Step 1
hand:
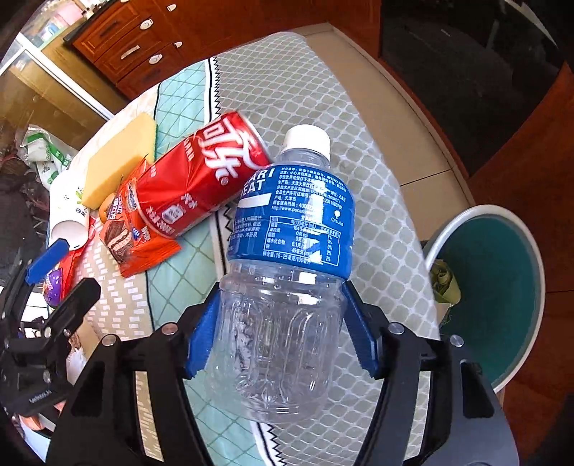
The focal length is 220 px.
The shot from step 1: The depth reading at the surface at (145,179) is 0.13 metres.
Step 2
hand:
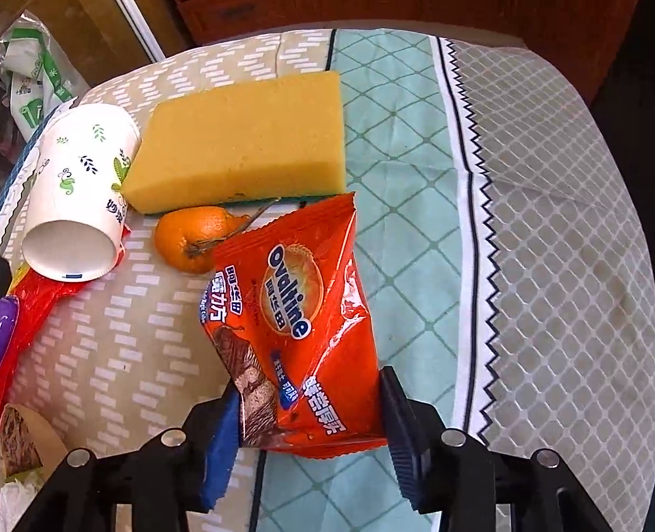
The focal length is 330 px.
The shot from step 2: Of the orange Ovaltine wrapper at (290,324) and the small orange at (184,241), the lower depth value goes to the orange Ovaltine wrapper.
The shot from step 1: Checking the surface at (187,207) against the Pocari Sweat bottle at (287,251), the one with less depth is the Pocari Sweat bottle at (287,251).
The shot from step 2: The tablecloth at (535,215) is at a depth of 0.15 metres.
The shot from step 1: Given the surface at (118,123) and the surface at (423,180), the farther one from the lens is the surface at (423,180).
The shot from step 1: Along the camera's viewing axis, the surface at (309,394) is 0.08 metres out.
